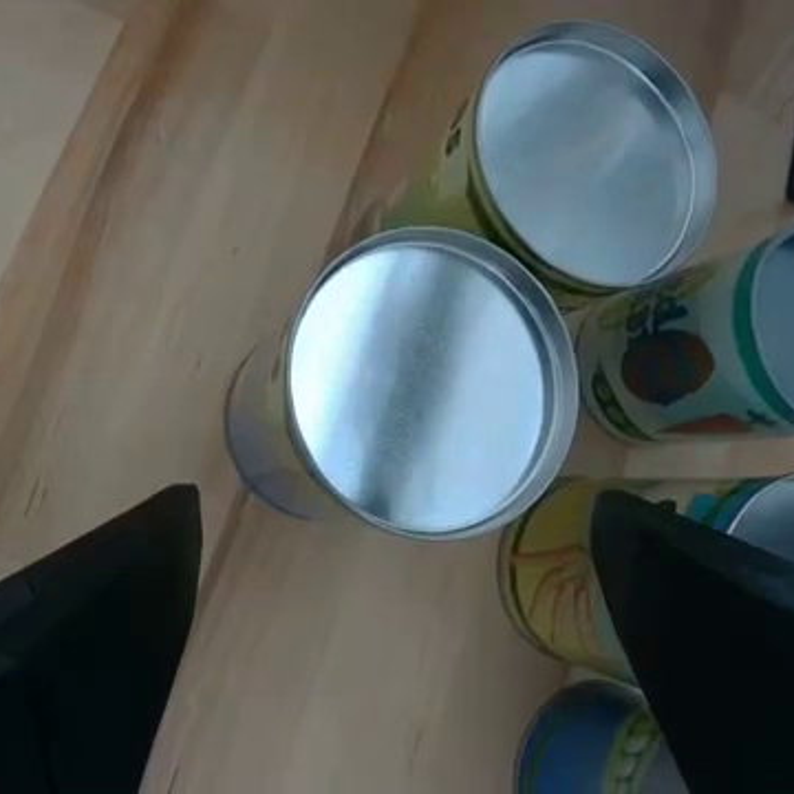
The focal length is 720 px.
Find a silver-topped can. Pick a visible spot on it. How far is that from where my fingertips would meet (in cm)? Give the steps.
Where the fingertips would meet: pixel (413, 528), depth ≈ 11.0 cm
Silver-topped can: pixel (574, 168), depth ≈ 17.2 cm
Ahead = object depth − fingertip depth = 17.2 − 11.0 = 6.2 cm
Right of the fingertips ≈ 4.5 cm
Down from the fingertips ≈ -7.6 cm
Straight-line distance = √(ahead² + right² + down²) = √(6.2² + 4.5² + (-7.6)²) = 10.8 cm
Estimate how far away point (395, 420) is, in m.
0.151
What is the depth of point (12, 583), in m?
0.072
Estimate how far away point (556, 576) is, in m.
0.226
